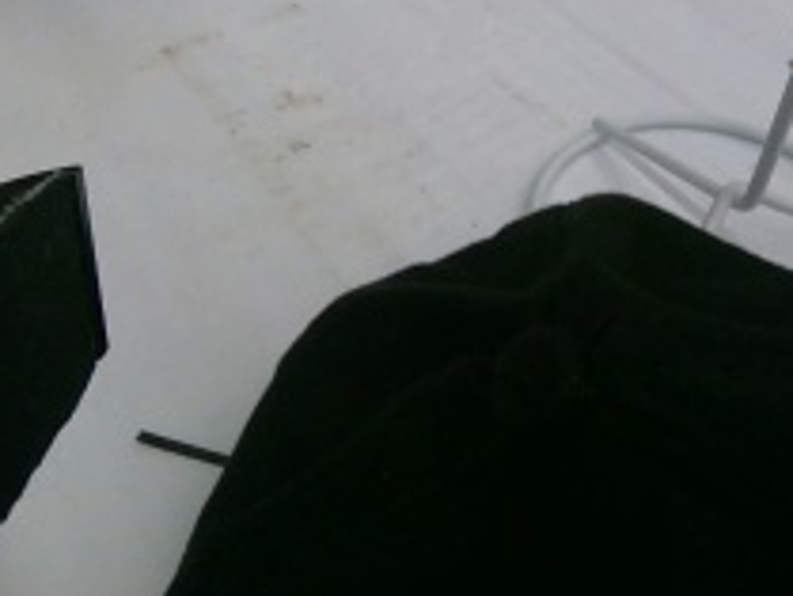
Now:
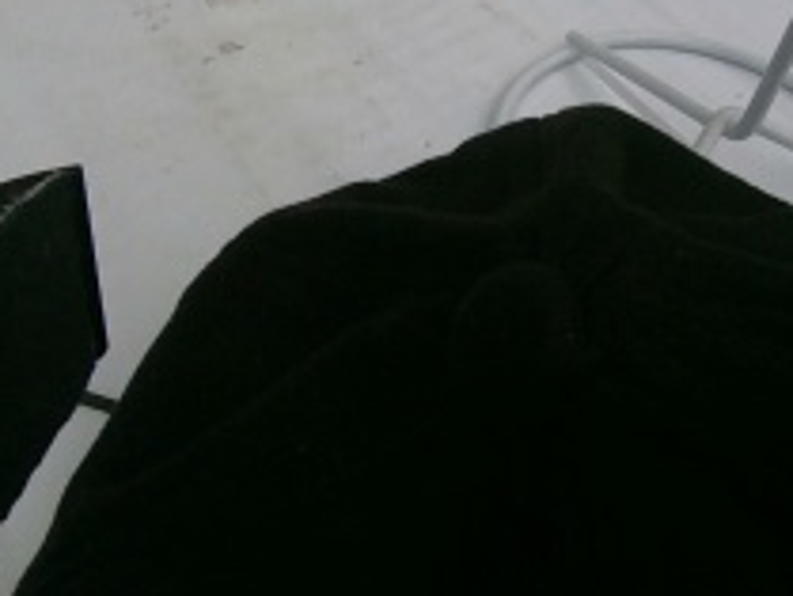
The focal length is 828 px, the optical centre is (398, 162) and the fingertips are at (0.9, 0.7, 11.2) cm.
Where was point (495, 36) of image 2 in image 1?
[529, 124]
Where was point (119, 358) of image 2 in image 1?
[228, 417]
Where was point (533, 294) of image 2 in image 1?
[554, 353]
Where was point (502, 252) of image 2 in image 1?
[532, 322]
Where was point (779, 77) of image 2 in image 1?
[779, 146]
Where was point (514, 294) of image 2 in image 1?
[540, 353]
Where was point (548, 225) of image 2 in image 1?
[563, 297]
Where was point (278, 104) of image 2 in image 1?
[343, 195]
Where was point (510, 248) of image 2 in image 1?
[535, 316]
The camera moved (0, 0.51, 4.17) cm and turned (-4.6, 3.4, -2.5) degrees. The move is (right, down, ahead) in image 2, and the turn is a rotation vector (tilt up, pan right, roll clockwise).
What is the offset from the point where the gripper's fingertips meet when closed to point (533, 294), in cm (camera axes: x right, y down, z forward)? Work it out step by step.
Same point in image 1: (554, 353)
Lens distortion: small
Without the rotation = (554, 353) rotated by (4.6, -3.4, 2.5) degrees = (495, 288)
Shift in x = 495 - 533 = -38 px
Pixels from centre = 495 - 398 = 97 px
Depth = (focal length × move right - pixels from centre × move ahead) / shift = (828 × 0 - 97 × 4.17) / (-38) = (0 - 404.49) / (-38) = -404.49 / (-38) = 10.6 cm
Right of the camera = (x - centre x) × depth / focal length = (533 - 398) × 10.6 / 828 = 1.7 cm
Down from the camera = (y - centre y) × depth / focal length = (294 - 162) × 10.6 / 828 = 1.7 cm
From the fingertips = (right, down, depth) - fingertips = (1.7, 1.7, 10.6) - (0.9, 0.7, 11.2) = (0.8, 1.0, -0.6) cm
Between the fingers? yes
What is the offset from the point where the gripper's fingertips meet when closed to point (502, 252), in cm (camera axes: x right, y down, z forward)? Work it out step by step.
Same point in image 1: (532, 322)
Lens distortion: small
Without the rotation = (532, 322) rotated by (4.6, -3.4, 2.5) degrees = (475, 258)
Shift in x = 475 - 502 = -27 px
Pixels from centre = 475 - 398 = 77 px
Depth = (focal length × move right - pixels from centre × move ahead) / shift = (828 × 0 - 77 × 4.17) / (-27) = (0 - 321.09) / (-27) = -321.09 / (-27) = 11.9 cm
Right of the camera = (x - centre x) × depth / focal length = (502 - 398) × 11.9 / 828 = 1.5 cm
Down from the camera = (y - centre y) × depth / focal length = (252 - 162) × 11.9 / 828 = 1.3 cm
From the fingertips = (right, down, depth) - fingertips = (1.5, 1.3, 11.9) - (0.9, 0.7, 11.2) = (0.6, 0.6, 0.7) cm
Between the fingers? yes
